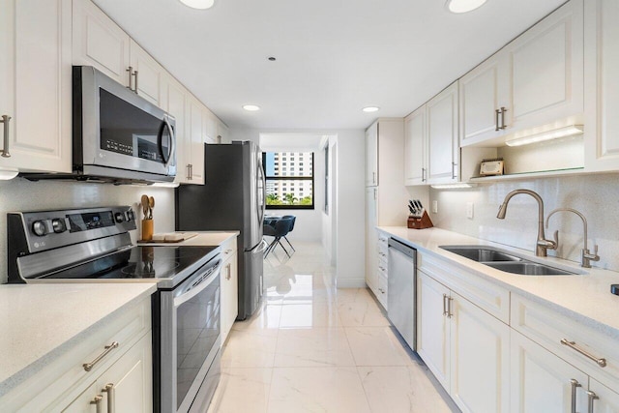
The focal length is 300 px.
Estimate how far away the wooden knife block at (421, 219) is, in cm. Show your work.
Opposite edges: (406, 224), (433, 224)
True size across the view ≈ 28.1 cm
Size in the image = 433 - 406 = 27 px
Depth = focal length × true size / size in the image = 300 × 28.1 / 27 = 312.2 cm
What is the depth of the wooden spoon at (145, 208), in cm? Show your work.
Opposite edges: (143, 194), (146, 218)
True size across the view ≈ 18.6 cm
Size in the image = √((146 - 143)² + (218 - 194)²) = 24 px
Depth = focal length × true size / size in the image = 300 × 18.6 / 24 = 232.5 cm
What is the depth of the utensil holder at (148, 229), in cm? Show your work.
Opposite edges: (147, 218), (147, 241)
True size across the view ≈ 17.1 cm
Size in the image = 241 - 218 = 23 px
Depth = focal length × true size / size in the image = 300 × 17.1 / 23 = 223.0 cm
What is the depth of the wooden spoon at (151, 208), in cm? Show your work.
Opposite edges: (151, 196), (151, 218)
True size across the view ≈ 17.8 cm
Size in the image = 218 - 196 = 22 px
Depth = focal length × true size / size in the image = 300 × 17.8 / 22 = 242.7 cm
